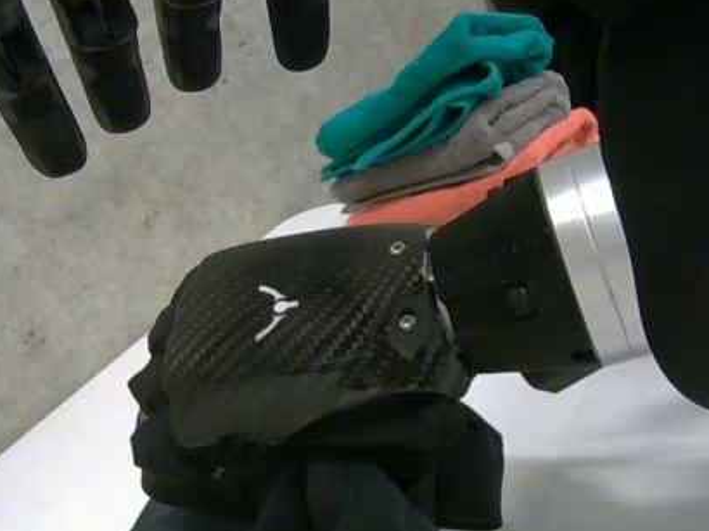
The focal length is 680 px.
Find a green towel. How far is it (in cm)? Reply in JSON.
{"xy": [485, 52], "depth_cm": 54.6}
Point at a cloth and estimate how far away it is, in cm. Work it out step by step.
Position in the image: (504, 123)
Endpoints: (363, 203), (568, 92)
Span in the image = sqrt((568 - 363)**2 + (203 - 92)**2) = 233 px
True span ~ 21.6 cm
Depth = focal length * true span / span in the image = 680 * 21.6 / 233 = 63.0 cm
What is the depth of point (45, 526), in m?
0.48
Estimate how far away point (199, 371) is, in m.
0.20
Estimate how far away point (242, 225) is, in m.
0.94
